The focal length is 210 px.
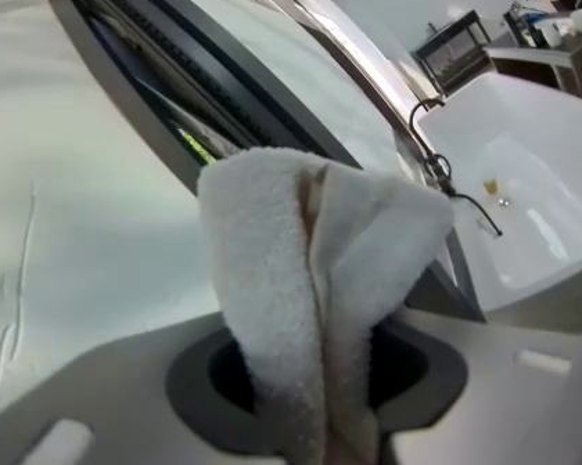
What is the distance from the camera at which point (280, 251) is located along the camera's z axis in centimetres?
7.4

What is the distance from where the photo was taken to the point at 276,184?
0.252ft

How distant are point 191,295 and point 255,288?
6.97 inches

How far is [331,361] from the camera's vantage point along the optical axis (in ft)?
0.270

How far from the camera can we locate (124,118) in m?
0.203

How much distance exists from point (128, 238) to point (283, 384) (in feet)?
0.652

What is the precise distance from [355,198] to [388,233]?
2.0cm

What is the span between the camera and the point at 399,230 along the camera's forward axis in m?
0.081

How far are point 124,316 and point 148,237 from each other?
8.1cm

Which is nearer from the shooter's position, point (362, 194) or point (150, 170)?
point (362, 194)

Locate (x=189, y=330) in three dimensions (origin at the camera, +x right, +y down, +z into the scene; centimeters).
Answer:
(-4.0, 4.0, 7.8)

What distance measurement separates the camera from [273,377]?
75mm

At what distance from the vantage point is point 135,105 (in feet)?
0.635

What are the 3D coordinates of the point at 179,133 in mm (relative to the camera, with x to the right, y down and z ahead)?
(-136, -114, 216)

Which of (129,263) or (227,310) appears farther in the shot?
(129,263)

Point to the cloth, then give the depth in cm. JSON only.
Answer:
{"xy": [308, 302], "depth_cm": 7.4}

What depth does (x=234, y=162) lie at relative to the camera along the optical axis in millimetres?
77
